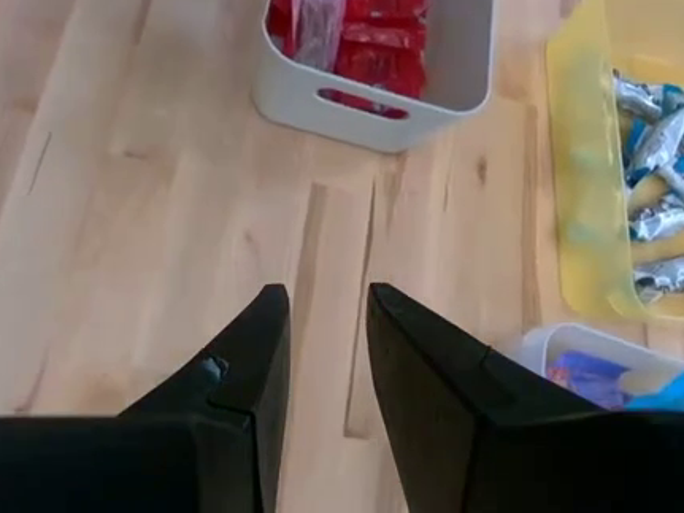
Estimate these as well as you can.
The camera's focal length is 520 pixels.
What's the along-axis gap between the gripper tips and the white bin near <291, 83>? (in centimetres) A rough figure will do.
21 cm
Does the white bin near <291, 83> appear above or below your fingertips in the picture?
above
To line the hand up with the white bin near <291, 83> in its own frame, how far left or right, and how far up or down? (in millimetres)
10 mm to the left, 26 mm up
